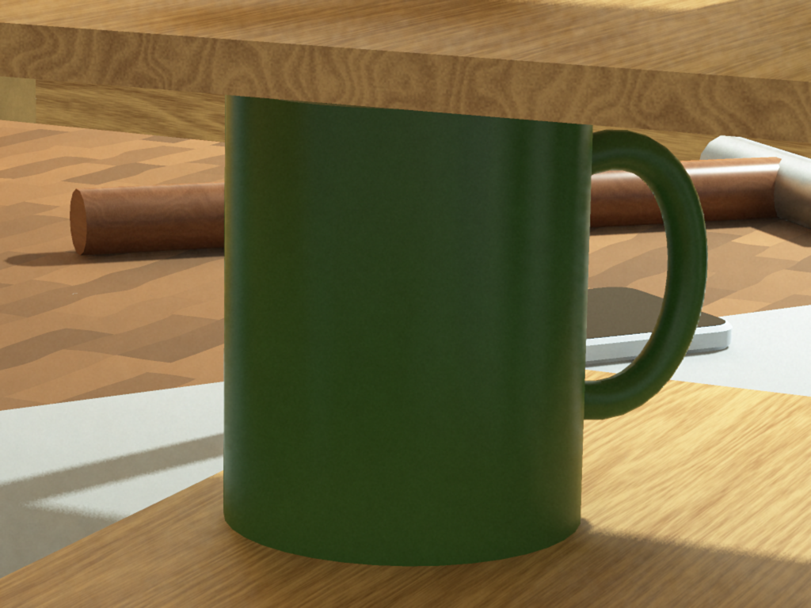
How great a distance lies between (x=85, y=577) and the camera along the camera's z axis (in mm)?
638

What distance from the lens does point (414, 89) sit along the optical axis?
1.693 ft

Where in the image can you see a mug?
(424,326)

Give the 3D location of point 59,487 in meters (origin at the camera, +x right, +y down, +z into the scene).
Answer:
(-0.090, 0.048, 0.748)

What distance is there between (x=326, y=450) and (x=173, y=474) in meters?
0.12

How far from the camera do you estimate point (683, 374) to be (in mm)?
886

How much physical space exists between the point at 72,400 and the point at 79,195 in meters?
0.22

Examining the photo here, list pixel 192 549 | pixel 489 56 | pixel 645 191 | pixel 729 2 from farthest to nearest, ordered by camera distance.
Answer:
pixel 645 191
pixel 192 549
pixel 729 2
pixel 489 56

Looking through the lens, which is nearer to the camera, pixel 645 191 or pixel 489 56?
pixel 489 56

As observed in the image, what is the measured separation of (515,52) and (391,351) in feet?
0.45

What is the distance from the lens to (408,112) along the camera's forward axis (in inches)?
24.75

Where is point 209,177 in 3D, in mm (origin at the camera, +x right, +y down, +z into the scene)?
(-86, -55, 1249)

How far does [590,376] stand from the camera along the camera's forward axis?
0.84 metres

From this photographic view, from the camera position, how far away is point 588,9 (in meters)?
0.59

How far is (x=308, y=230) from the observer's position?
64.0cm

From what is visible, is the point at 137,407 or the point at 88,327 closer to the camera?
the point at 137,407

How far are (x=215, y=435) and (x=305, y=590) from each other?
17.8 centimetres

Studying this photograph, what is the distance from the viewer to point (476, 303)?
2.101ft
